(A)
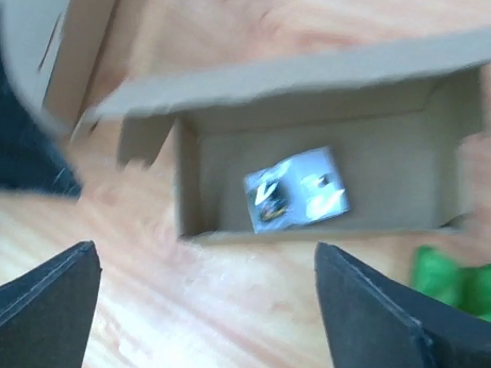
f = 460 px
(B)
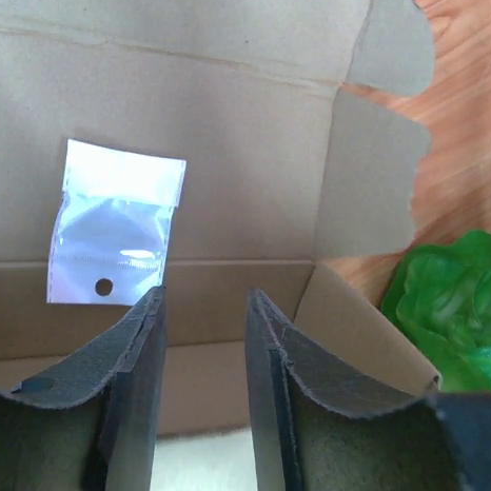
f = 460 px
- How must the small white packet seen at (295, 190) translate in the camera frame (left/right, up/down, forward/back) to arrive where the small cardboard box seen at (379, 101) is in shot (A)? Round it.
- right: 0.06 meters, up: 0.06 meters and back: 0.02 meters
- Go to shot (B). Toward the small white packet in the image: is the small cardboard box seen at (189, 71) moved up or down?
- down
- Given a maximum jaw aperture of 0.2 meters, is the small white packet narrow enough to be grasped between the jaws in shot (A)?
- yes
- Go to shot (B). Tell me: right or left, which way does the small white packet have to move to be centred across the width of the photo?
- right
